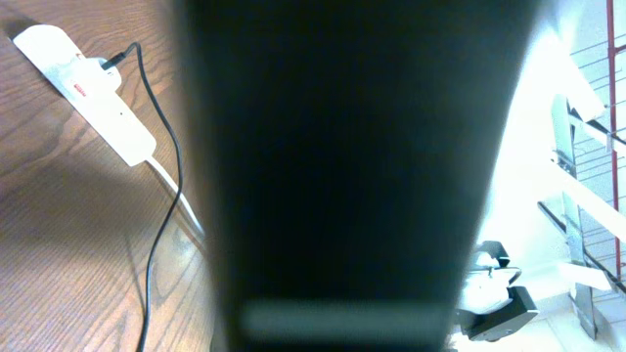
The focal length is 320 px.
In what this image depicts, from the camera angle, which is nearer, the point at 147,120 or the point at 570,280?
the point at 147,120

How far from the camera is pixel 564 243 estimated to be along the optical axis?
163.07 inches

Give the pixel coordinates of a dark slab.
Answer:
(353, 147)

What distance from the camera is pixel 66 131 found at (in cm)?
40.4

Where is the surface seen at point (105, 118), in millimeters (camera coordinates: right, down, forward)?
(-294, -81, 441)

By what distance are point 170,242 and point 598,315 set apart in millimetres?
5612

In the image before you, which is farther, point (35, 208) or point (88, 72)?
point (88, 72)

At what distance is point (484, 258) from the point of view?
0.378 meters

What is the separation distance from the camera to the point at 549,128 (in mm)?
3577

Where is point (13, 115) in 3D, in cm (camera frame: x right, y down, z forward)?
(-33.9, -6.8, 35.4)

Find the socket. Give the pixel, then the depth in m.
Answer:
(93, 93), 0.409 m

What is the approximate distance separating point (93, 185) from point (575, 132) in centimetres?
421.8

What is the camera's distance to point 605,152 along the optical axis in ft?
10.495

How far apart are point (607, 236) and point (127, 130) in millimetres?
5023

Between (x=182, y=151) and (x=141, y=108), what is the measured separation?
10.4cm

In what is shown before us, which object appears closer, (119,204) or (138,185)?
(119,204)

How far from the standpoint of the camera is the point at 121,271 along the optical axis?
403mm

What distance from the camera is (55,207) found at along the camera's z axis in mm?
358

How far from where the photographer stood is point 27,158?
0.350 m
